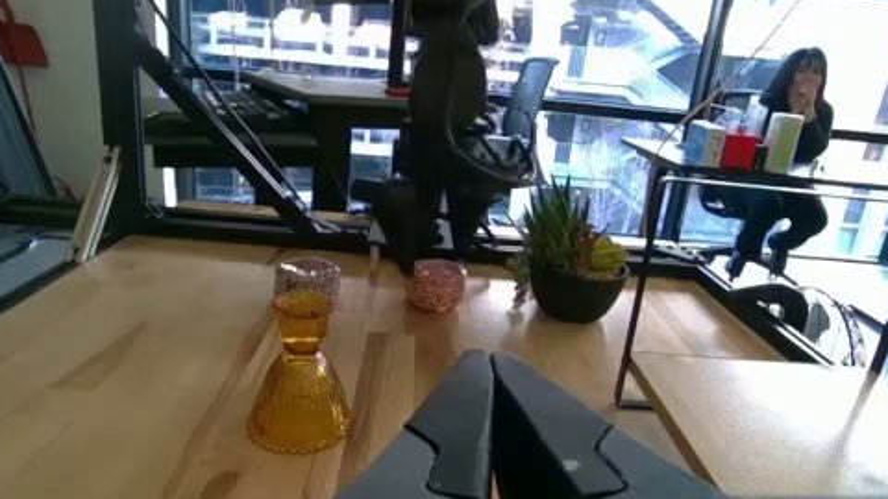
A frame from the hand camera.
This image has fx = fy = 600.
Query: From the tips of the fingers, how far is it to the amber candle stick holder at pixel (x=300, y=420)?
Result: Approximately 0.302 m
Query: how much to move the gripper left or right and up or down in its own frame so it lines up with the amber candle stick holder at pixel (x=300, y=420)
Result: Left: 0.099 m, down: 0.168 m
